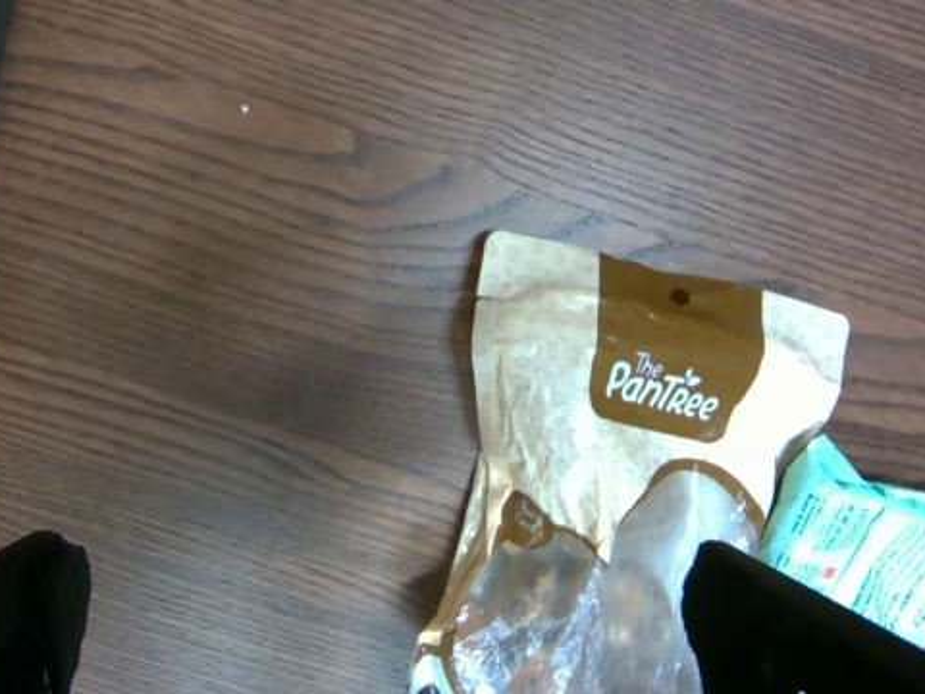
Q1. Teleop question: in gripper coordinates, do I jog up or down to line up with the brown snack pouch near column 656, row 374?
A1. Down

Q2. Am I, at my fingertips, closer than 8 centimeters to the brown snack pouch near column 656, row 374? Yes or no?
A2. No

